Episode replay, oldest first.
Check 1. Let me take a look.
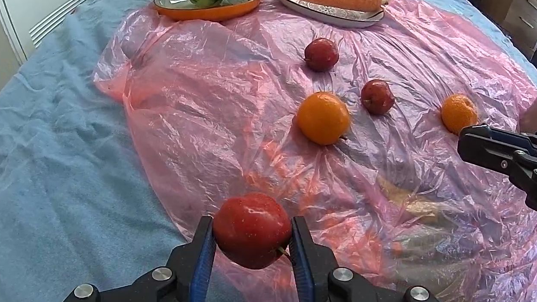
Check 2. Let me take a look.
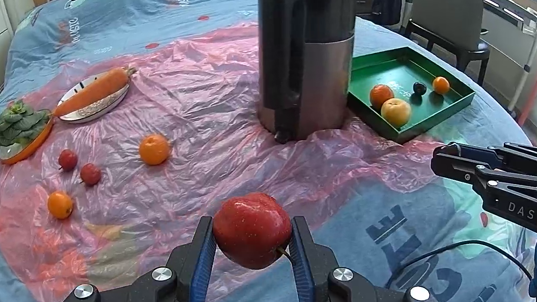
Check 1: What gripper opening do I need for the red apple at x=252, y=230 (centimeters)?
about 3.2 cm
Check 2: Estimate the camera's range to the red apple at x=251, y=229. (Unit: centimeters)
about 10.1 cm
